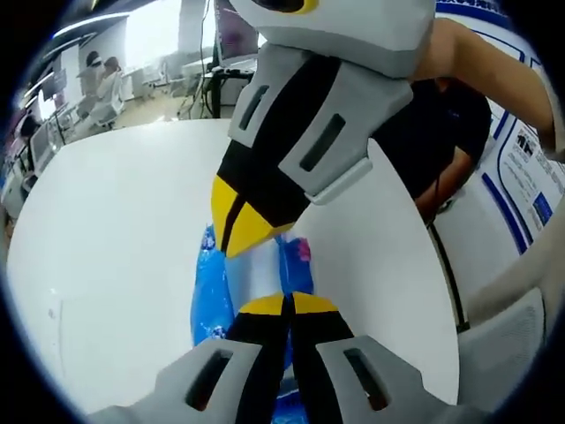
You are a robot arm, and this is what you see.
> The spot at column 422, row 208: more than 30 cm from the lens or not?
yep
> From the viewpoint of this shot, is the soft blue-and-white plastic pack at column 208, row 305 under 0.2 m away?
yep
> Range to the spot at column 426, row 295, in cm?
17.9 cm
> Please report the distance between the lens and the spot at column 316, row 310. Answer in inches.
3.3 in
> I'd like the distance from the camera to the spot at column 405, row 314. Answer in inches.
6.4 in
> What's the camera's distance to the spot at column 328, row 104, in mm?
64 mm
